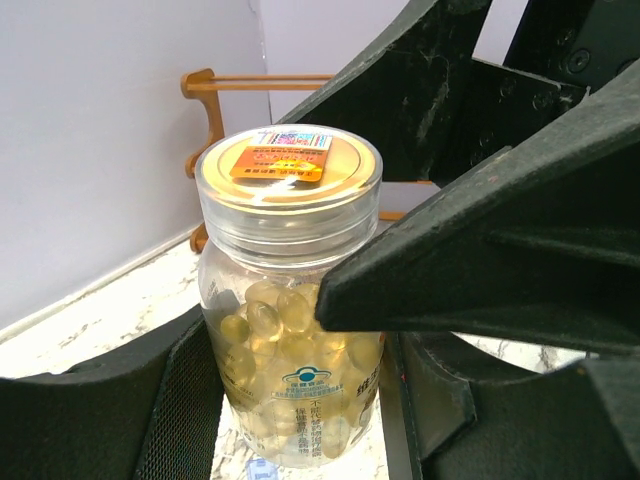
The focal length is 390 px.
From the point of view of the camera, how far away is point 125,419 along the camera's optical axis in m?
0.060

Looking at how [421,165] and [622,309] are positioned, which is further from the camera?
[421,165]

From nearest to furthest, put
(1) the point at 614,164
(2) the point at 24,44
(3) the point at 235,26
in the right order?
(1) the point at 614,164 < (2) the point at 24,44 < (3) the point at 235,26

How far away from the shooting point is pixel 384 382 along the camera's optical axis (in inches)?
4.55

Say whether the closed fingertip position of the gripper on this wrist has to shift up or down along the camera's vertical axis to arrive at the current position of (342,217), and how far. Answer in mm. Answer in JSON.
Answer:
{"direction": "up", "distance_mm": 24}

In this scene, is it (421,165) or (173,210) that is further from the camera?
(173,210)

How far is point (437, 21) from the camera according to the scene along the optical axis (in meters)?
0.125

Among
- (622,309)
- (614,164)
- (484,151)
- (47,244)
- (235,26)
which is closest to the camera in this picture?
(614,164)

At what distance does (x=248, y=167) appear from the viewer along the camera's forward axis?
0.252ft

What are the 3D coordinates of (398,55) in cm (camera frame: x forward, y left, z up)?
(12.6, -2.4, 6.1)

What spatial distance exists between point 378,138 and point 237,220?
0.277ft

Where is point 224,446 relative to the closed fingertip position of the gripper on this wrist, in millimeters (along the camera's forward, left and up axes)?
(274, 101, -200)

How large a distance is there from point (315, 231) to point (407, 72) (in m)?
0.086

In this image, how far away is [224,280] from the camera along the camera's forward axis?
8.6 cm

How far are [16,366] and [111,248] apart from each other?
242mm

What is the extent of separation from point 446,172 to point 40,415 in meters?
0.148

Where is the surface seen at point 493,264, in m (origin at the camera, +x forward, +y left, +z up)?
(0.076, -0.033, -0.004)

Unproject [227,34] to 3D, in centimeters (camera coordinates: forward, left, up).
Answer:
(76.6, 19.0, 41.5)

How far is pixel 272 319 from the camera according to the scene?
8.4cm

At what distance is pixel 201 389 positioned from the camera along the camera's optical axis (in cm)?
9.8

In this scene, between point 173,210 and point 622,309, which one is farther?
point 173,210

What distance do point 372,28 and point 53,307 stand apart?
2.427 feet

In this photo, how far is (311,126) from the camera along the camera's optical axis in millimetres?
93

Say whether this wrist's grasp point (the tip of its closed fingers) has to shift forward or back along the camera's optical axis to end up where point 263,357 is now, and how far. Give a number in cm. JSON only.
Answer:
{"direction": "back", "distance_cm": 5.8}

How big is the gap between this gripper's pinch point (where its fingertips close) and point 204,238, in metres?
0.643

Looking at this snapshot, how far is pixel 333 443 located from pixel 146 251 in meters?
0.742

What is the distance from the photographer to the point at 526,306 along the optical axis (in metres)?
0.086
